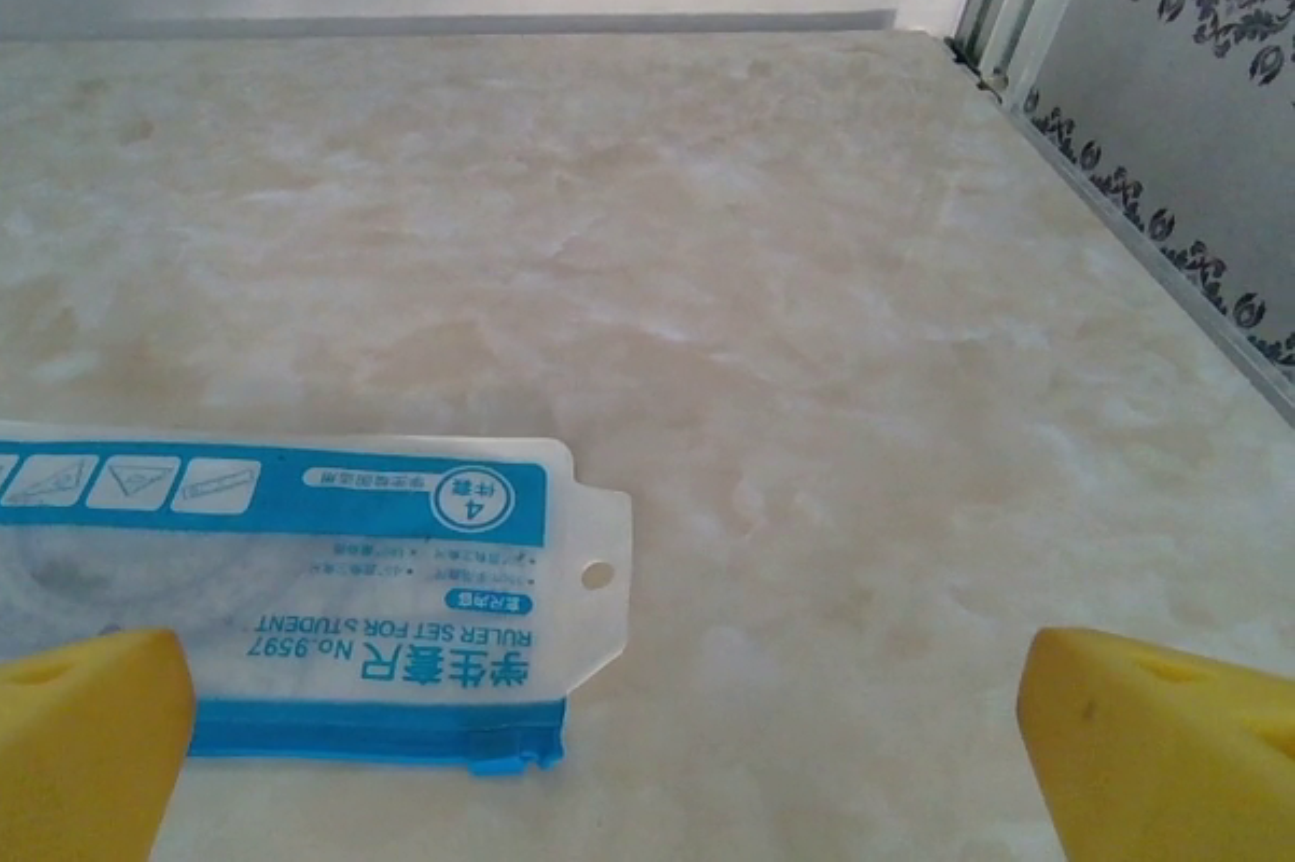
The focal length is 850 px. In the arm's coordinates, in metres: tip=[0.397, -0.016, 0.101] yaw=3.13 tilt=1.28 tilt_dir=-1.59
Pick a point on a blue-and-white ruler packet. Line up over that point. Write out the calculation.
Blue-and-white ruler packet: pixel (240, 582)
Where the gripper would land: below the picture
Error right in the picture ≈ -0.081 m
Error up in the picture ≈ 0.061 m
Picture right, in the arm's axes = (cos(yaw), sin(yaw)) = (cos(3.13), sin(3.13)) = (-1.000, 0.012)
Picture up, in the arm's axes = (-sin(yaw), cos(yaw)) = (-0.012, -1.000)
Move = error right × picture right + error up × picture up = -0.081 × (-1.000, 0.012) + 0.061 × (-0.012, -1.000) = (0.080, -0.062) m
Goal = tip + move = (0.397, -0.016) + (0.080, -0.062) = (0.477, -0.078) m
Length of the move = √(0.080² + (-0.062)²) = 0.101 m
Lined up to begin with (within 0.02 m)? 0.101 ≥ 0.02, so no
